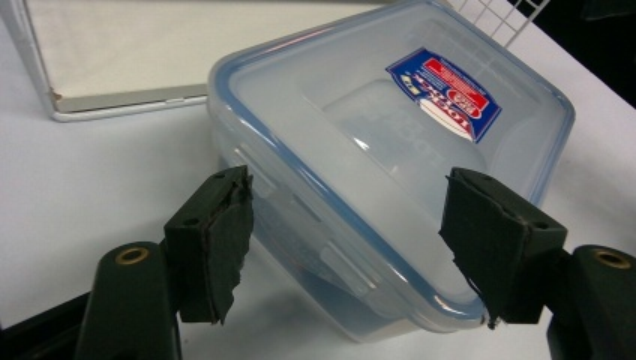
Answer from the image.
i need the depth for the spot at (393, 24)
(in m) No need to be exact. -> Close to 0.18 m.
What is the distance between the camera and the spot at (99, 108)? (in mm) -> It's roughly 160 mm from the lens.
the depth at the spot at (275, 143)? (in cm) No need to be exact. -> I'd say 11 cm.
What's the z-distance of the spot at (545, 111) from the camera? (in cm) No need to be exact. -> It's roughly 19 cm from the lens.
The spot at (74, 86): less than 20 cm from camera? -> Yes.
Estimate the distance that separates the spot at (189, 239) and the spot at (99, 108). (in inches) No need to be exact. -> They're about 5 in apart.
